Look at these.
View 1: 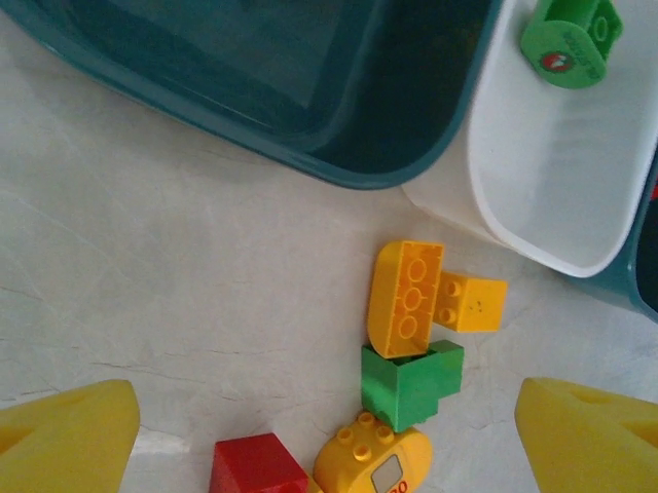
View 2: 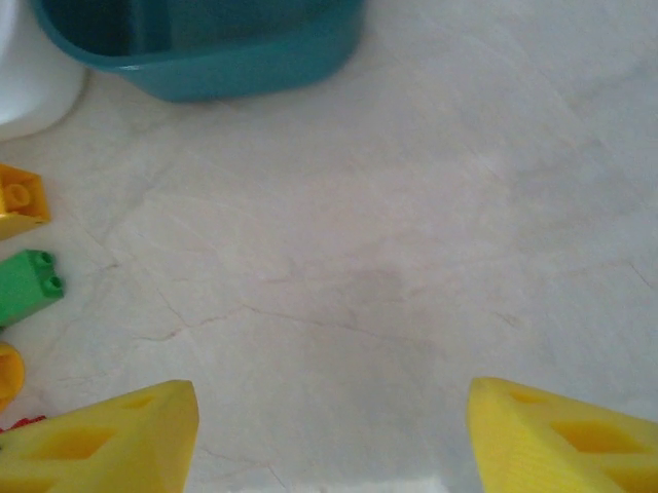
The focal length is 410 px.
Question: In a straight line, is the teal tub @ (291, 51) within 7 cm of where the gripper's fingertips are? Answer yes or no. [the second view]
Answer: No

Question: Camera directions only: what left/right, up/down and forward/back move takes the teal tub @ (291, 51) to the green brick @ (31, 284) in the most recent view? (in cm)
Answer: Left: 15 cm; down: 11 cm; forward: 5 cm

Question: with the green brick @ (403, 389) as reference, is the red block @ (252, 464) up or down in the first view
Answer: Down

